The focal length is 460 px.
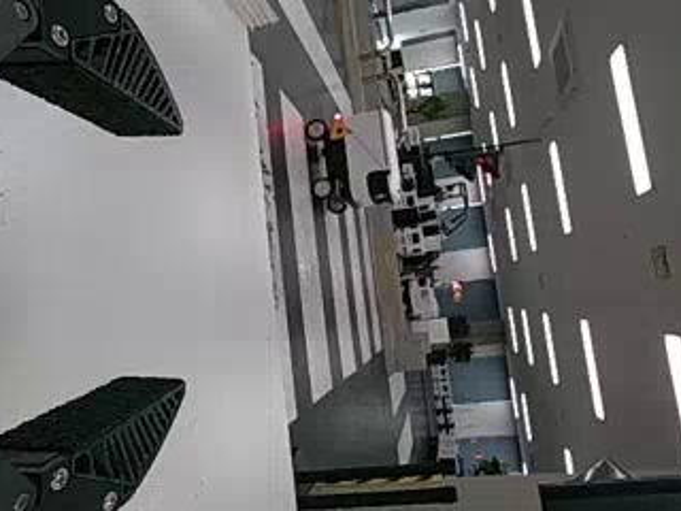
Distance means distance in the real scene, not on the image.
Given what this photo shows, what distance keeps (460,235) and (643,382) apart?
6.59 m

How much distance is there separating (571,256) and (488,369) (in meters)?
5.24

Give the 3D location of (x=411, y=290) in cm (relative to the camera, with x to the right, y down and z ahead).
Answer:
(144.7, 71.0, 934.1)

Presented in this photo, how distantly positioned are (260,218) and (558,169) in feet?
20.90

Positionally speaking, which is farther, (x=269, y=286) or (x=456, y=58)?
(x=456, y=58)

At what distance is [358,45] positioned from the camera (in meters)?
7.35

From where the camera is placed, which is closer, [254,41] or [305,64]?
[254,41]

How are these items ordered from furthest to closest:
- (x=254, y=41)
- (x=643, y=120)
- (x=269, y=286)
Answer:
1. (x=643, y=120)
2. (x=254, y=41)
3. (x=269, y=286)

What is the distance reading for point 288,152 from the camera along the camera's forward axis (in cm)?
335.3

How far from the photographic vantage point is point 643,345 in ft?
13.70

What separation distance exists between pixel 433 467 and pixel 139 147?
2.48 m

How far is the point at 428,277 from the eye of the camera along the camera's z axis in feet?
31.55

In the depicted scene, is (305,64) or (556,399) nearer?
(305,64)

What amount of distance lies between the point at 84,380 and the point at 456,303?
10919 millimetres

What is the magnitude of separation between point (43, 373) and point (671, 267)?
420.8cm

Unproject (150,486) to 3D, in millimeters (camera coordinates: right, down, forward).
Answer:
(-136, 165, 331)

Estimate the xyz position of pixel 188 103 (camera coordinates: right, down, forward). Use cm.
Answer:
(-15.5, -15.5, 47.2)

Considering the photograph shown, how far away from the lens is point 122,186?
0.35 metres

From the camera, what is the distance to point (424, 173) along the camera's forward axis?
950.1 cm

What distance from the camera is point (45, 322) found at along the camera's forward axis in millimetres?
269

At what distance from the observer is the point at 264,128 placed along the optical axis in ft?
9.64

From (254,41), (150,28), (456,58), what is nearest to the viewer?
(150,28)

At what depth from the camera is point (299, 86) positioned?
3.95 m
